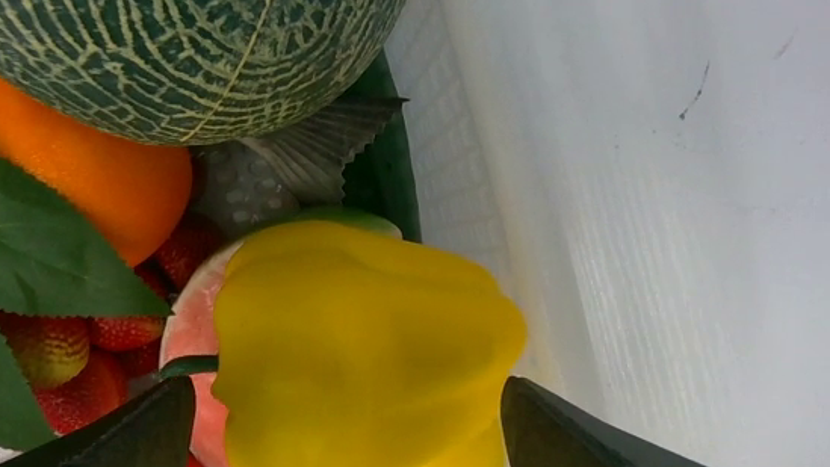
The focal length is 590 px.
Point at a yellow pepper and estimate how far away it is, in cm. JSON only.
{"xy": [371, 346], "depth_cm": 13.9}
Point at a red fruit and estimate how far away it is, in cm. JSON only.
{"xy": [96, 392], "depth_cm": 22.2}
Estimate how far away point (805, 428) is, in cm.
25.8
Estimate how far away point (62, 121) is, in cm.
16.3
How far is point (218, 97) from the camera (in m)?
0.121
